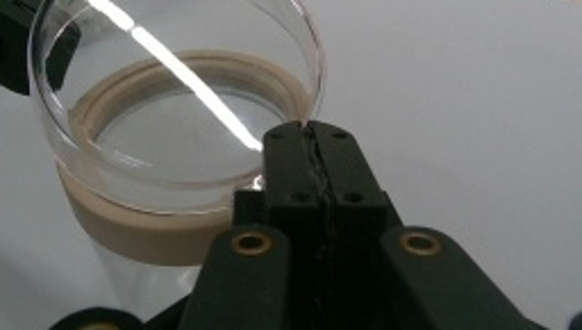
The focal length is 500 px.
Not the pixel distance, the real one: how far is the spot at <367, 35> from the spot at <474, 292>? 315 mm
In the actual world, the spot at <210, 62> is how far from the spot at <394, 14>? 253 mm
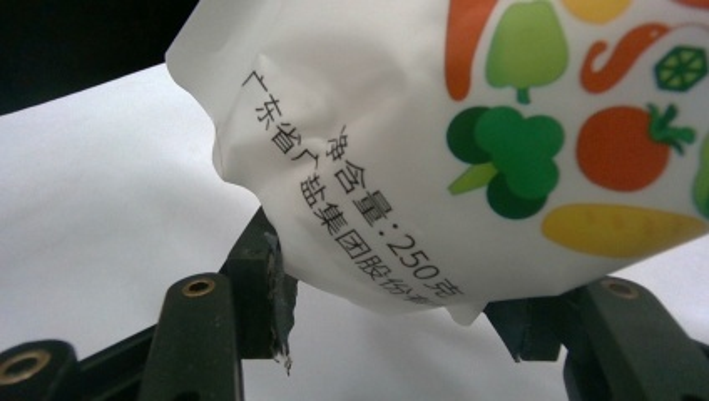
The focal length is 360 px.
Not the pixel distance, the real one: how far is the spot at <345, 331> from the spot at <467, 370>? 45 mm
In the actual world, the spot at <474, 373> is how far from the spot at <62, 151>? 271 mm
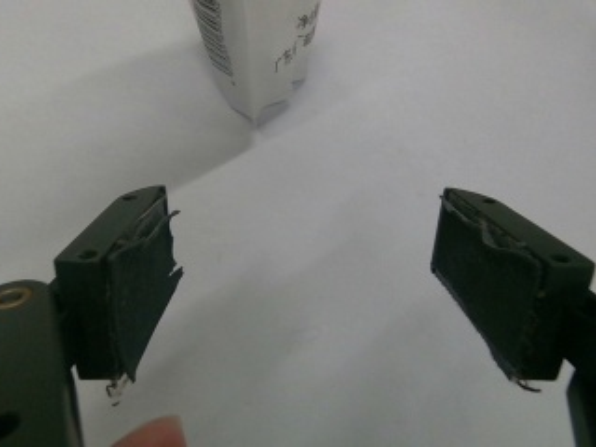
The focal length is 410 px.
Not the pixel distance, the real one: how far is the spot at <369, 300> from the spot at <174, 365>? 67 mm
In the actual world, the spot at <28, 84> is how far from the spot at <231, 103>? 90 mm
